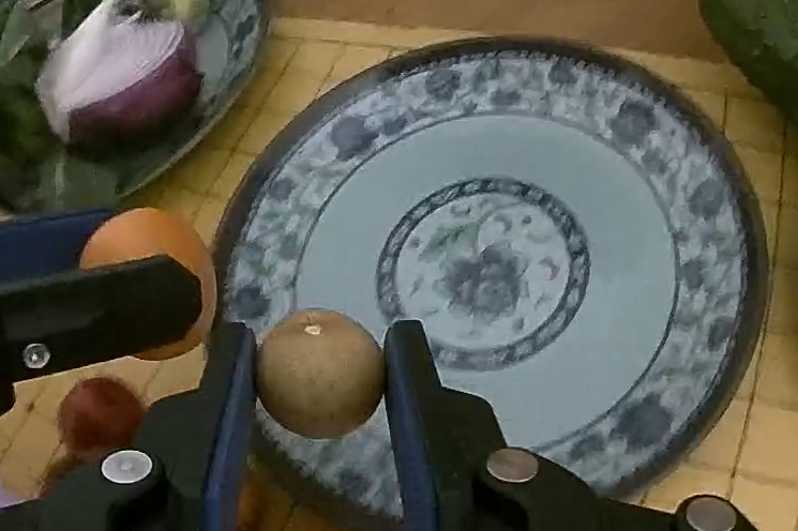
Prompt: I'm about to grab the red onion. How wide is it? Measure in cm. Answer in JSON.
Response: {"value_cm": 6.7}

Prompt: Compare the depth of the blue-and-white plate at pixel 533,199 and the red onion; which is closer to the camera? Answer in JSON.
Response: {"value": "blue-and-white plate"}

